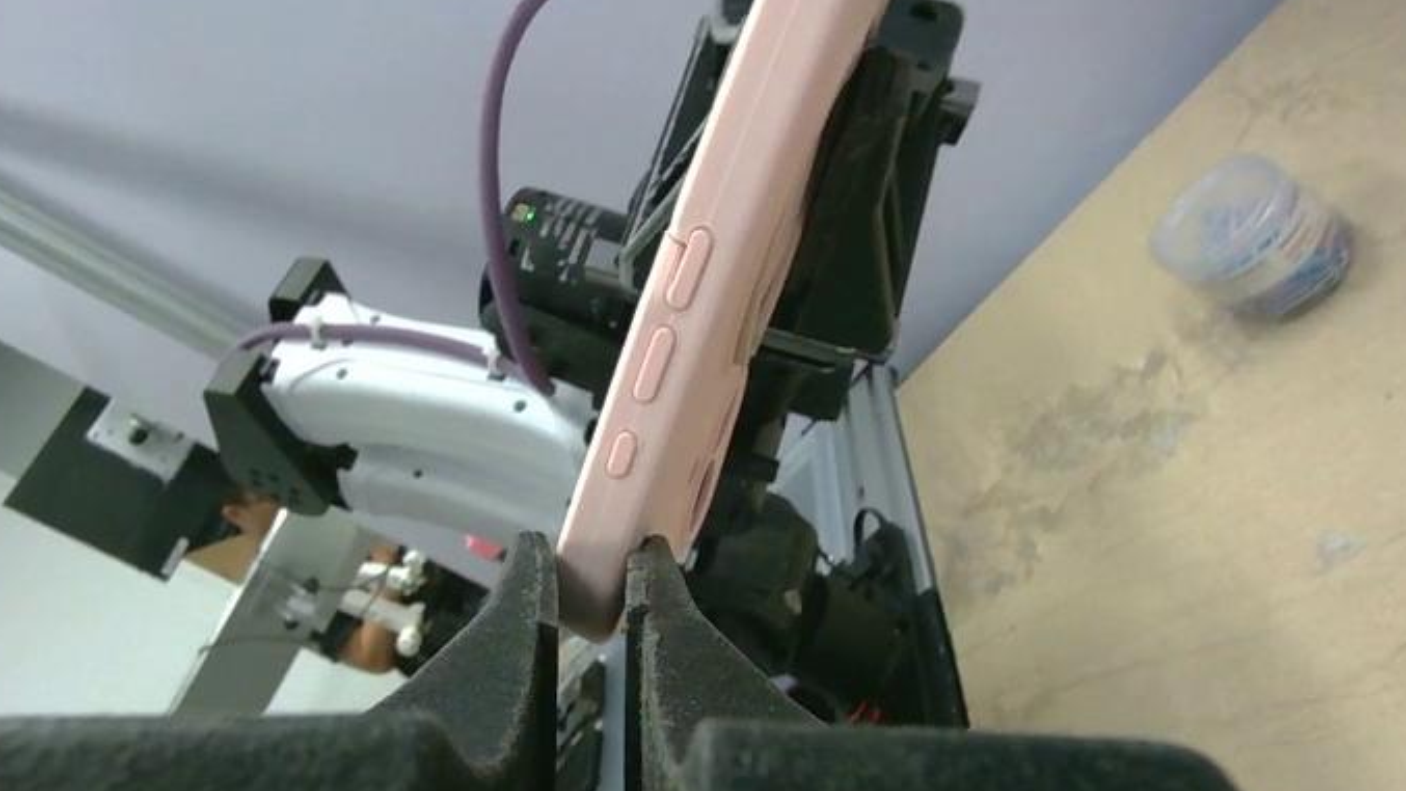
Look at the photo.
The pink phone case — depth? Report lengths in millimeters.
=> 127 millimetres.
Would you mind estimating how wide the small round container is? Report lengths in millimeters.
=> 73 millimetres.
what is distance of the small round container to the camera
Report lengths in millimeters.
=> 381 millimetres.
